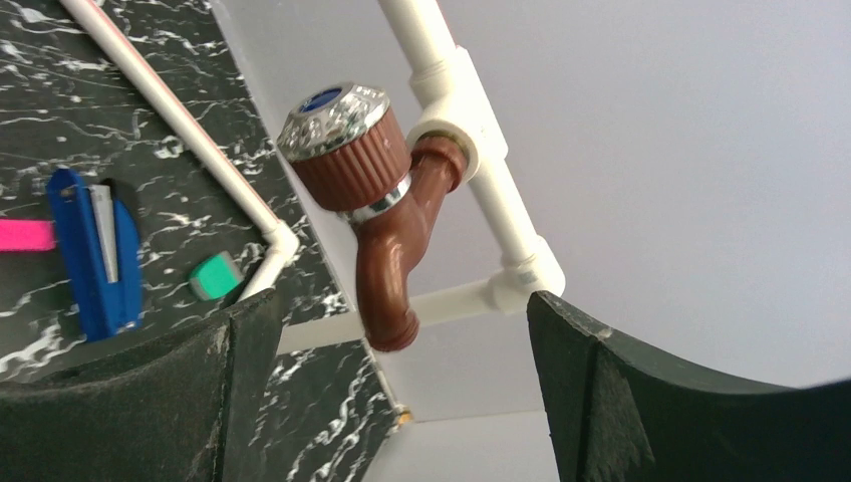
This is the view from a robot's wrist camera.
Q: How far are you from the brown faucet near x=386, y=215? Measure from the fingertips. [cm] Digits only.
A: 2.9
